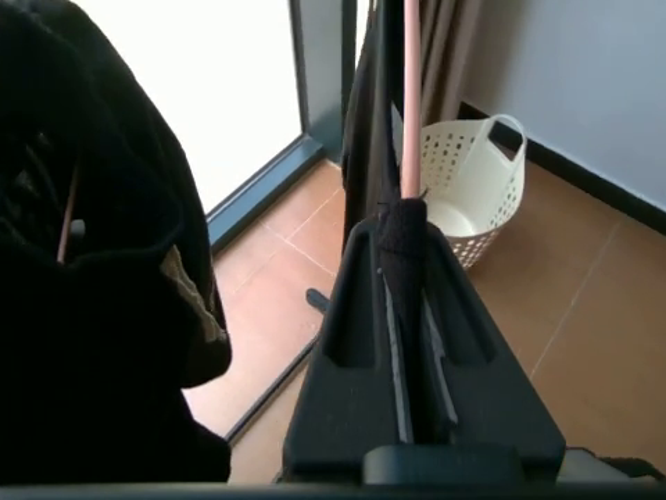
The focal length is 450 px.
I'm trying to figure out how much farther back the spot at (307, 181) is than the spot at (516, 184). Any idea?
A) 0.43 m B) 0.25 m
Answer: A
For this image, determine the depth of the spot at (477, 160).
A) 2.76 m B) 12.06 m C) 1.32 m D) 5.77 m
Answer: C
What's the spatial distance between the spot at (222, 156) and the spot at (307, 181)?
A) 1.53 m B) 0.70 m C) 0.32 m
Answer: C
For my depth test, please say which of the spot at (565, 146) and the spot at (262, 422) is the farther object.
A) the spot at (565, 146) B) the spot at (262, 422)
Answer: A
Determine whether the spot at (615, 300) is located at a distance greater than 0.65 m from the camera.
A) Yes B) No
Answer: A
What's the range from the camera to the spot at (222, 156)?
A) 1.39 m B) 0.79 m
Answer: A
